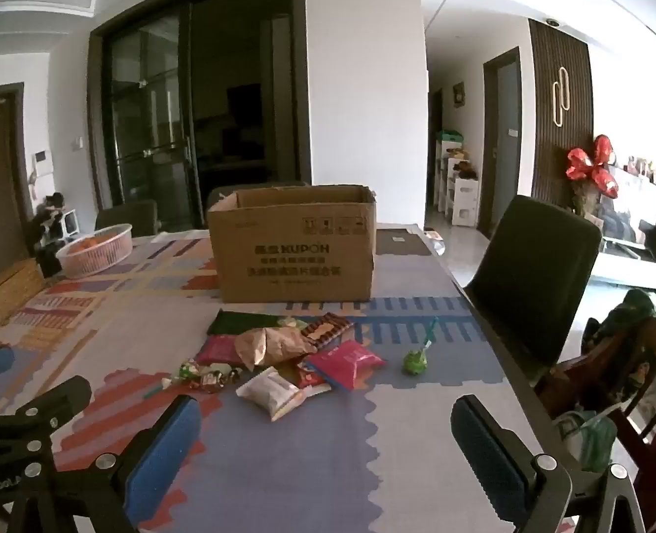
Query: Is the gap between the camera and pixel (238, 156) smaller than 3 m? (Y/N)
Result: Y
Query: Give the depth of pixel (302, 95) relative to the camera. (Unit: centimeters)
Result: Depth: 139.1 cm.
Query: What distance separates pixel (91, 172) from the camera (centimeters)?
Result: About 163.1 cm from the camera.
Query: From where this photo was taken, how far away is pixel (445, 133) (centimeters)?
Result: Around 378.2 cm.
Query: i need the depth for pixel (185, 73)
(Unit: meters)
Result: It's roughly 1.453 m from the lens.
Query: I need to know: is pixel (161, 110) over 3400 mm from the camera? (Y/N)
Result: N
